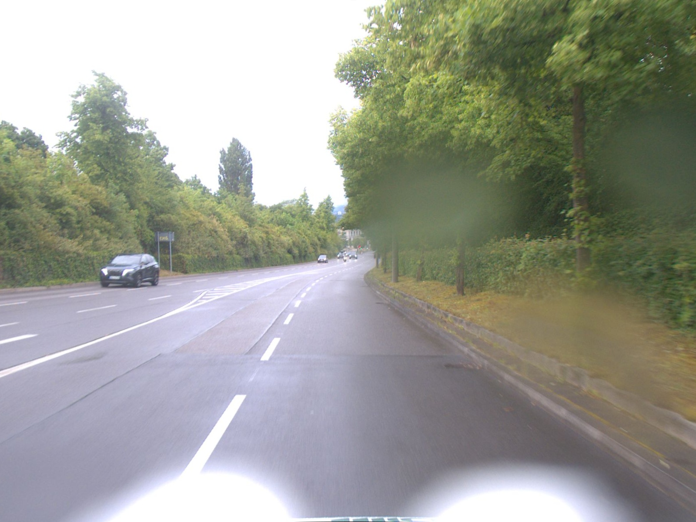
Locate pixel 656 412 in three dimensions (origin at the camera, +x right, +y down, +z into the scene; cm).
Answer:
(265, 124, 603)

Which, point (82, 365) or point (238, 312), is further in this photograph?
point (238, 312)

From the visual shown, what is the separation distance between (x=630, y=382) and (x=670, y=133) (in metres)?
10.5

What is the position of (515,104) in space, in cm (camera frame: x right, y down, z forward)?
(217, -194, 910)

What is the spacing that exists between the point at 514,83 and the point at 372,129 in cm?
1052

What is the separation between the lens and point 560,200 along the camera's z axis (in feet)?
76.9

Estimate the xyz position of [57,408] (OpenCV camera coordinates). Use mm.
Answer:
(-3035, 1473, 7367)

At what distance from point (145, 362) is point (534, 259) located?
8.13m

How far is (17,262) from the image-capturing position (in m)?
30.3

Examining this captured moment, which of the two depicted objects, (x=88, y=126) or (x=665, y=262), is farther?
(x=88, y=126)

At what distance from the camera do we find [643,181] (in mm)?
19052

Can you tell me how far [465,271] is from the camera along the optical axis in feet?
67.8

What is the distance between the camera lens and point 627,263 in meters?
10.2

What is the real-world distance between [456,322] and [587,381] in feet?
24.8

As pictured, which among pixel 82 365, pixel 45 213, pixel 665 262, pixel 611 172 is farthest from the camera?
pixel 45 213

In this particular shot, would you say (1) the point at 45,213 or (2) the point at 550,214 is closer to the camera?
(2) the point at 550,214

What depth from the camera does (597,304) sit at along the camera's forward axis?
454 inches

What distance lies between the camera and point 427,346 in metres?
12.9

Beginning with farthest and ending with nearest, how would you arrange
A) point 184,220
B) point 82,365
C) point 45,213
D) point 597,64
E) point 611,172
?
point 184,220
point 45,213
point 611,172
point 82,365
point 597,64

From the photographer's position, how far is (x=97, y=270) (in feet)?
126

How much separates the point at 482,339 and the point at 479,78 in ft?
15.2

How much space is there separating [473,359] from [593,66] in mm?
5001

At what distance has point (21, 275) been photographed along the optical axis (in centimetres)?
3036
